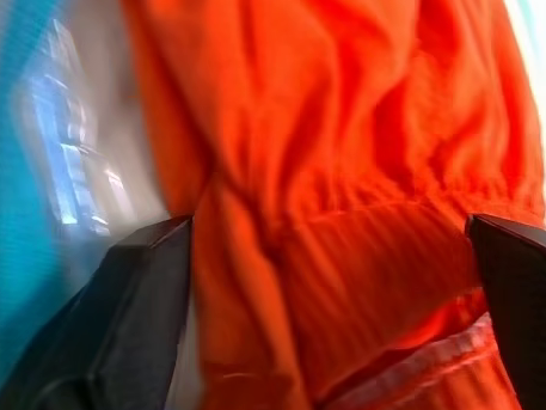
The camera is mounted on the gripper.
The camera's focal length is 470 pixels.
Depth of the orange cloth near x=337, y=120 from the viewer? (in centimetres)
Approximately 9.8 centimetres
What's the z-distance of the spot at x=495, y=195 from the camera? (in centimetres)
Approximately 11.8 centimetres
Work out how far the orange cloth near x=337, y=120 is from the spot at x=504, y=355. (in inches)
Approximately 2.2 inches
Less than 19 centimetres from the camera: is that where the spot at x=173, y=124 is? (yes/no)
Yes
